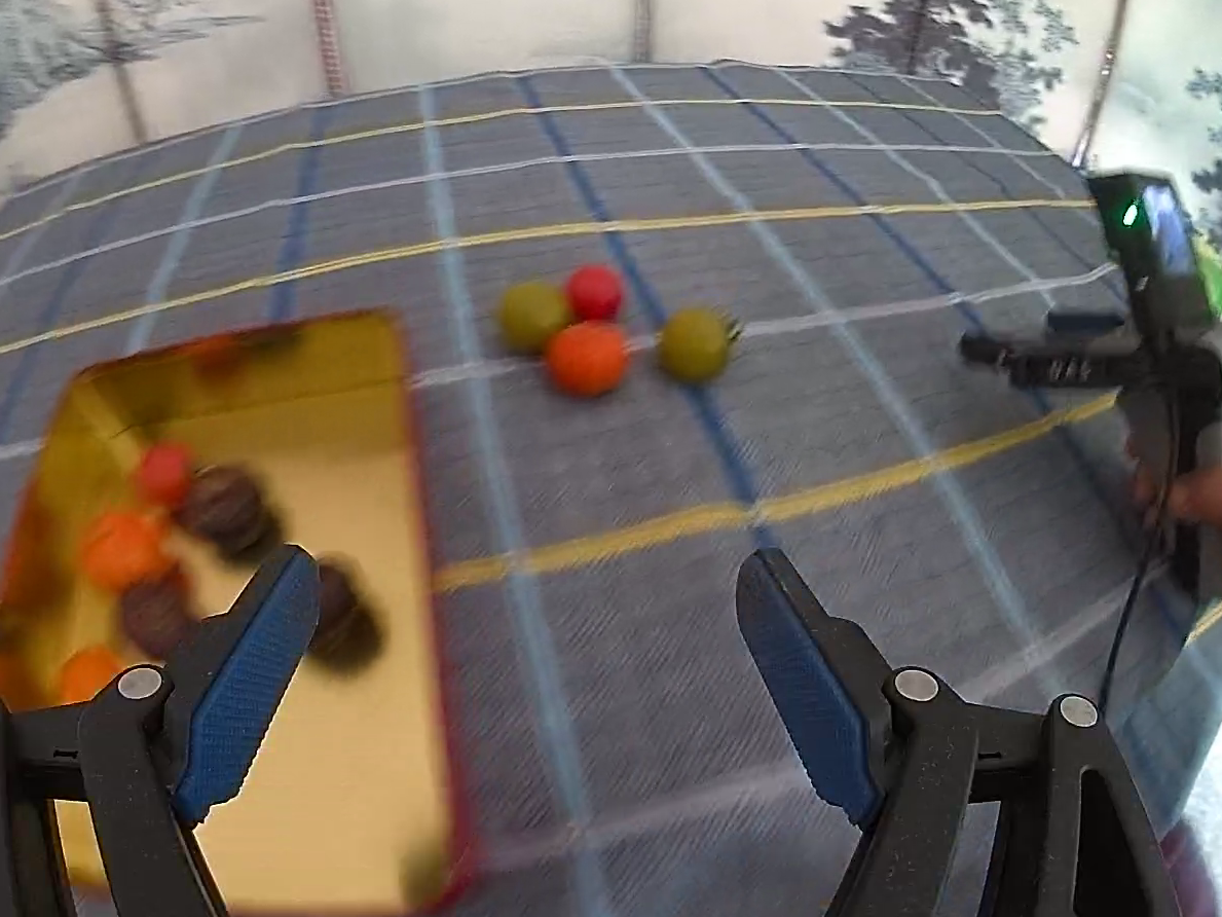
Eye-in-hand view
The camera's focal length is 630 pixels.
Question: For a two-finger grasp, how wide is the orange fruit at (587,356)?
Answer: ~3.7 cm

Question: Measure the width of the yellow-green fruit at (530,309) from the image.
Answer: ~3.4 cm

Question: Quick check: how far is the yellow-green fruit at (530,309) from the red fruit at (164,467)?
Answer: ~18.6 cm

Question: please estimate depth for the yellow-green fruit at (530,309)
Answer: ~30.3 cm

